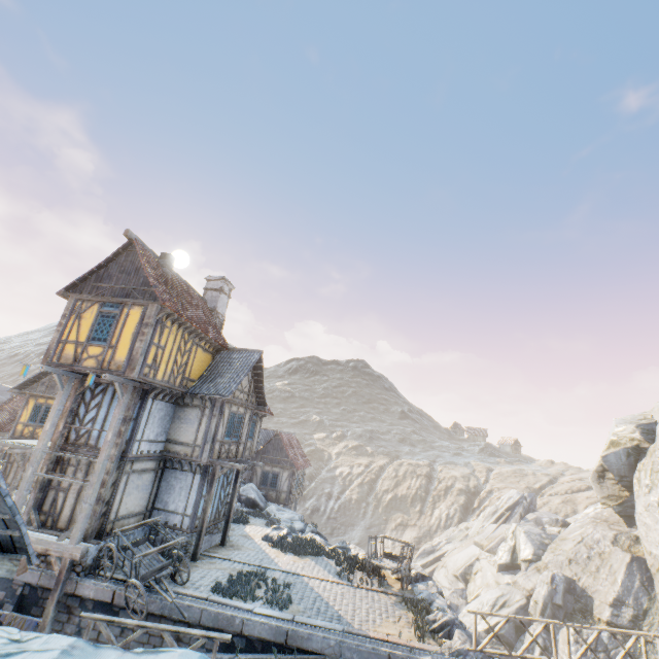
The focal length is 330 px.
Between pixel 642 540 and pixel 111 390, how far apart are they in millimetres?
36031

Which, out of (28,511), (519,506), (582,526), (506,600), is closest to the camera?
(28,511)

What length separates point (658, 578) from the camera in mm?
22062

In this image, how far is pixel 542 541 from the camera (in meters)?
32.1

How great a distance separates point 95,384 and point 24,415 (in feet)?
46.5

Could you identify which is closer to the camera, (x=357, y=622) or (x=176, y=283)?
(x=357, y=622)

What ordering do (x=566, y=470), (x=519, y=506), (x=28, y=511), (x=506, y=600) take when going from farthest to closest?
(x=566, y=470)
(x=519, y=506)
(x=506, y=600)
(x=28, y=511)

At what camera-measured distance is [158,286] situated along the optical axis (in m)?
13.8

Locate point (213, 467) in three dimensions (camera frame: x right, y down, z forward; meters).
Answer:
(-5.47, 6.53, 15.55)

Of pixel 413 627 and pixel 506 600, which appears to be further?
pixel 506 600

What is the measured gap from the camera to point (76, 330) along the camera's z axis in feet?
43.9

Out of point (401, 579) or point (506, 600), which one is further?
point (506, 600)

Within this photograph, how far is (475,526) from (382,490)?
17.8m

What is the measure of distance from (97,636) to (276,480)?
19.3 m

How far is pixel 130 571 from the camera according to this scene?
438 inches

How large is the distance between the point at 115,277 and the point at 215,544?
45.5 ft

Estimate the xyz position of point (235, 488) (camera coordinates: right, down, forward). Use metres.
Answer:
(-5.02, 8.47, 17.55)

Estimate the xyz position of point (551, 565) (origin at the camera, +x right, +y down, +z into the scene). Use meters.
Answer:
(19.33, 20.59, 28.70)

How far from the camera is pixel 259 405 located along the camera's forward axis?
2016 centimetres

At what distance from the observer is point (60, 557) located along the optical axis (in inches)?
456

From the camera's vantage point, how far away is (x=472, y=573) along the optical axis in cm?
3450

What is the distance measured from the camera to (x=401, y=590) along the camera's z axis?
47.8 ft

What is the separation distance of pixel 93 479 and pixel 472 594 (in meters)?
36.4
